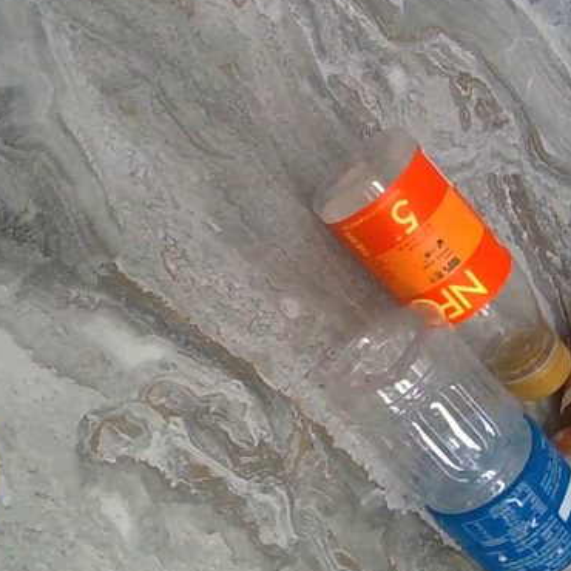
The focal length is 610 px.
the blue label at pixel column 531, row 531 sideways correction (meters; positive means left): -0.100
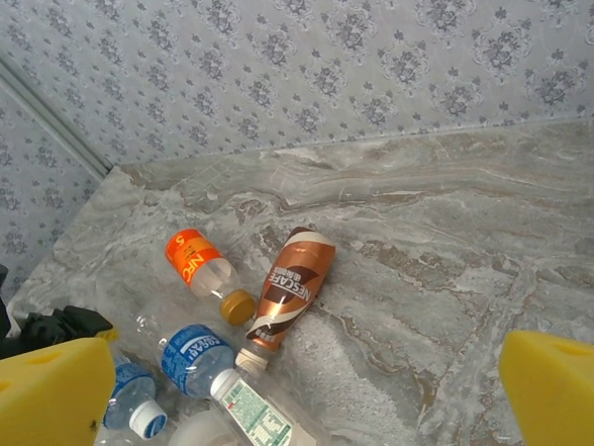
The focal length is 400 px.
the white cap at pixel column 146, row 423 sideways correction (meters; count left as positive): +0.151
